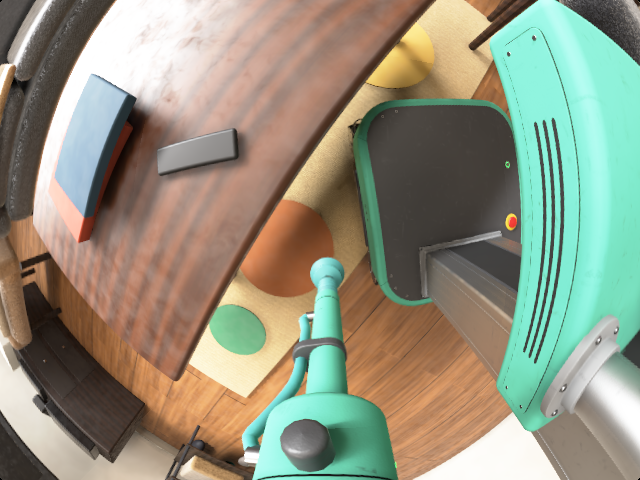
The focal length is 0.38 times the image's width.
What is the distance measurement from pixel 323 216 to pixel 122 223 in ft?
1.986

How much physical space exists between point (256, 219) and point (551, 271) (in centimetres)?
32.5

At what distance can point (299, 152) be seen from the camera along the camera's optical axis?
298 mm

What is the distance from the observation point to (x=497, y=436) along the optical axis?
1.044 meters

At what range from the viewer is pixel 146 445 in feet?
3.813

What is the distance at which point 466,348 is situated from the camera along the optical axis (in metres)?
0.935

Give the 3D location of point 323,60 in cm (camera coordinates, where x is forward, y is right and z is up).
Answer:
(26.7, 0.5, 24.7)

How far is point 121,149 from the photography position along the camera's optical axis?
0.295 m

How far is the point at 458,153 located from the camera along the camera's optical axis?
1.675 ft

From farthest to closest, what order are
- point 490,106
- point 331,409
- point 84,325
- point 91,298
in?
point 84,325 > point 490,106 > point 91,298 > point 331,409

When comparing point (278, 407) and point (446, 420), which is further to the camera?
point (446, 420)

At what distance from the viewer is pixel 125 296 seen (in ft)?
1.191

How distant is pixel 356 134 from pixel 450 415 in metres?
1.618

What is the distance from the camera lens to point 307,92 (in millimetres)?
279

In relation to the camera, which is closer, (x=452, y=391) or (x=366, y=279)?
(x=366, y=279)

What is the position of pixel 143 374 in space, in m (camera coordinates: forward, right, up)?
(1.079, -1.135, -0.865)

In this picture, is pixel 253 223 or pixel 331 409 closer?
pixel 331 409

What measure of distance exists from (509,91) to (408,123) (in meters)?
0.441

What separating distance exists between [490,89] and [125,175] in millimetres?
1212

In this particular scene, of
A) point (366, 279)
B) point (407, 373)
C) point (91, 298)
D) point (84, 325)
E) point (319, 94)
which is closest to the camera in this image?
point (319, 94)

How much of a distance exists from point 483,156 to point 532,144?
1.726 ft

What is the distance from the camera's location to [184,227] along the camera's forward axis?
0.326 m

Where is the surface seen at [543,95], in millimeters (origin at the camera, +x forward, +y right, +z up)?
(77, 130, 84)
